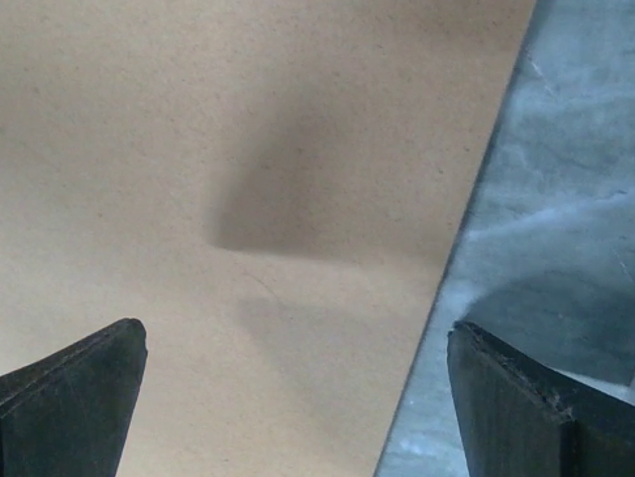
Does the brown backing board at (160, 137) appear on the right-hand side relative to the gripper? no
Would a 110 millimeters advance of the TCP along its approach vector fall short of the brown backing board at (160, 137)? no
